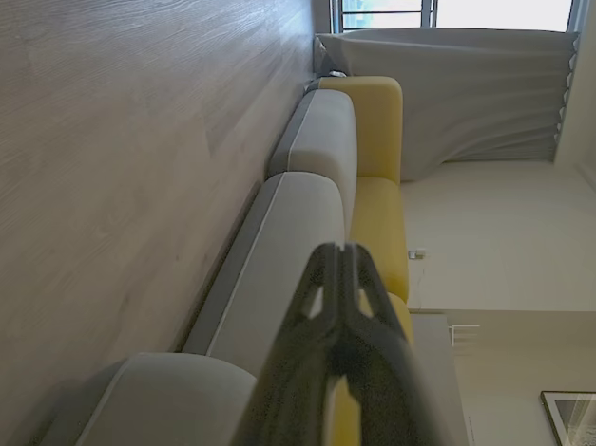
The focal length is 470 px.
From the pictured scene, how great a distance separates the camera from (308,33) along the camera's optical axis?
2998 millimetres

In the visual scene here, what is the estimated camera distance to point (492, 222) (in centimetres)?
293.5

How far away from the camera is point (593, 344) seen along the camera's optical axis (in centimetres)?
233.8

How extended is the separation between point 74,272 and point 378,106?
7.589ft

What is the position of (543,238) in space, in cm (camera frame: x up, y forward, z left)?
(-10.1, 276.7, -153.4)

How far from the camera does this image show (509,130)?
346.8 centimetres

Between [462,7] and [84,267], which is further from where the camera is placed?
[462,7]

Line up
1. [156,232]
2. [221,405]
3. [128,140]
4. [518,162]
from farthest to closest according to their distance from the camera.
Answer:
[518,162] > [156,232] > [128,140] > [221,405]

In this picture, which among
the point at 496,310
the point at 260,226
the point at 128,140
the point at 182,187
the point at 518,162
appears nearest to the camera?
the point at 128,140

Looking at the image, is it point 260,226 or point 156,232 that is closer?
point 156,232

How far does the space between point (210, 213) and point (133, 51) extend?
1.802ft

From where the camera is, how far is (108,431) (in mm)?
636

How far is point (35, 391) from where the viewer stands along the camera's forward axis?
718mm

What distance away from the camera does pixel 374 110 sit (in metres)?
2.806

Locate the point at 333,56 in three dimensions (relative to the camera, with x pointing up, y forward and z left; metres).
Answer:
(1.148, 3.134, -0.238)

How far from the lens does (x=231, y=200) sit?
5.190 feet

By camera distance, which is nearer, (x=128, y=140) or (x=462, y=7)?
(x=128, y=140)

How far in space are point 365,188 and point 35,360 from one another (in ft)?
7.396

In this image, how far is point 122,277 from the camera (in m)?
0.945

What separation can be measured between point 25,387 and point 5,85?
418mm

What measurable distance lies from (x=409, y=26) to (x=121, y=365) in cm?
319.7

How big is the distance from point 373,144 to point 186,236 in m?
1.877

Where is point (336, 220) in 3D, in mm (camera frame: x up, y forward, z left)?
(10, 1681, -141)
